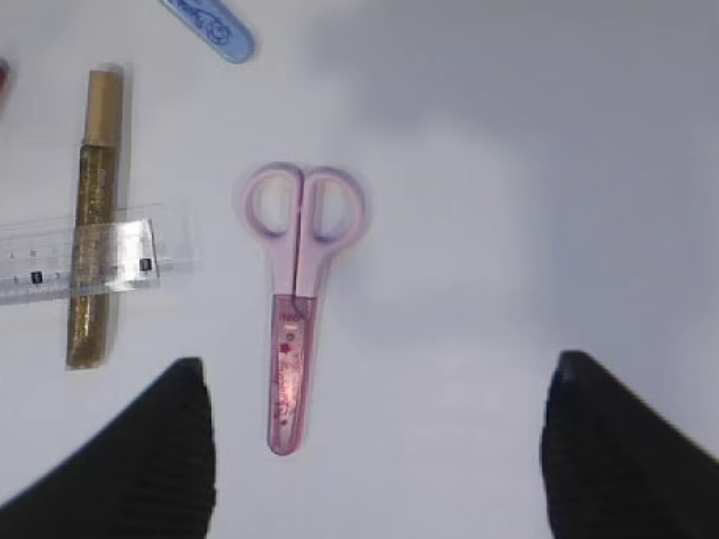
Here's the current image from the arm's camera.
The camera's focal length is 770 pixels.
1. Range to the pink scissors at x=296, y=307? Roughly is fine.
Roughly 33cm from the viewpoint.
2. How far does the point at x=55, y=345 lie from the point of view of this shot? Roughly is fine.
Close to 36cm.
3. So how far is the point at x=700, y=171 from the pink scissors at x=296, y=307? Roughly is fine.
Best guess: 17cm.
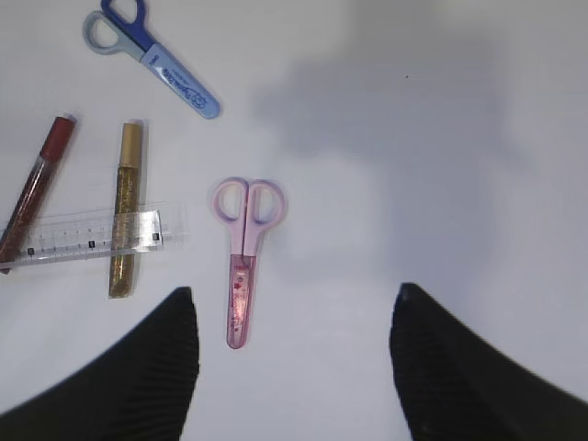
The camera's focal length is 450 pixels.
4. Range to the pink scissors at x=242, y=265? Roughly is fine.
Roughly 33cm from the viewpoint.
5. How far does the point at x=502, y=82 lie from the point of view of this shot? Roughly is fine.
Close to 30cm.
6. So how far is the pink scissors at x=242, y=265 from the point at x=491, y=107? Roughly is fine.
Best guess: 20cm.
